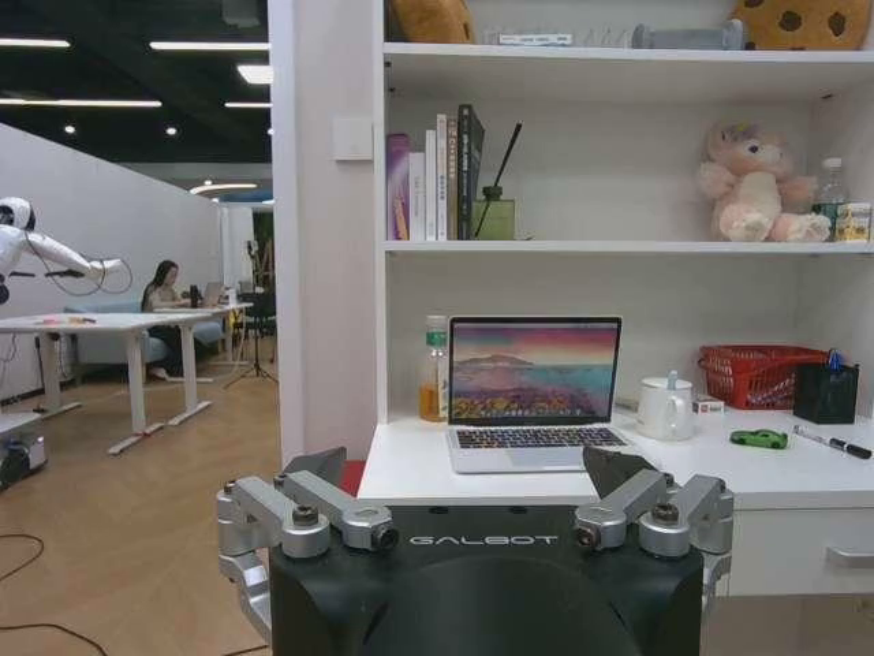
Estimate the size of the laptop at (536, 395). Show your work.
True size ≈ 29.6 cm
Endpoints: (448, 395), (612, 395)
Size in the image = 612 - 448 = 164 px
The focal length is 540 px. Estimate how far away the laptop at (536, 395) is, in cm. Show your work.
Depth = focal length · true size / size in the image = 540 · 29.6 / 164 = 97.5 cm
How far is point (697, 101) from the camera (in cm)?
118.7
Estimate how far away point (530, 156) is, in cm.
120.7
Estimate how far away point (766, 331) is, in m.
1.275
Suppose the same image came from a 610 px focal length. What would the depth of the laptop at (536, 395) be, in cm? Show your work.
Depth = focal length · true size / size in the image = 610 · 29.6 / 164 = 110.1 cm
